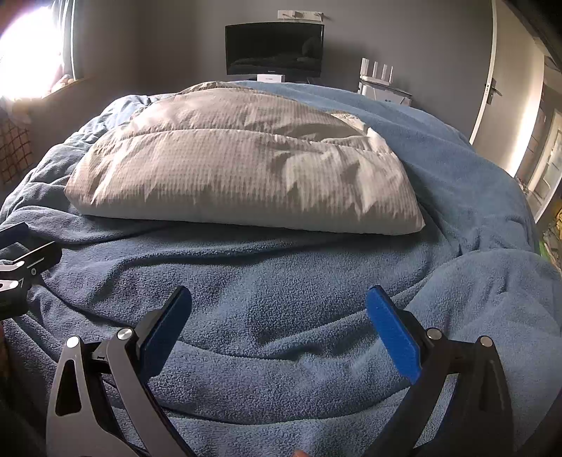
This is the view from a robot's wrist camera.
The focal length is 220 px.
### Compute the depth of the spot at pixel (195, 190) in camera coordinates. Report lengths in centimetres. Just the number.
23.4

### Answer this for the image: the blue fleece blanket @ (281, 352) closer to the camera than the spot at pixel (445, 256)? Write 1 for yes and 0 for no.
1

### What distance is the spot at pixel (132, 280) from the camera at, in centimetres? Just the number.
18.8

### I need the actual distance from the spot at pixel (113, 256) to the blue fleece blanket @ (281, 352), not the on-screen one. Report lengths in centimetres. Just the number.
21.8

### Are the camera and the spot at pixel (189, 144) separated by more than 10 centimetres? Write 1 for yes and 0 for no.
1

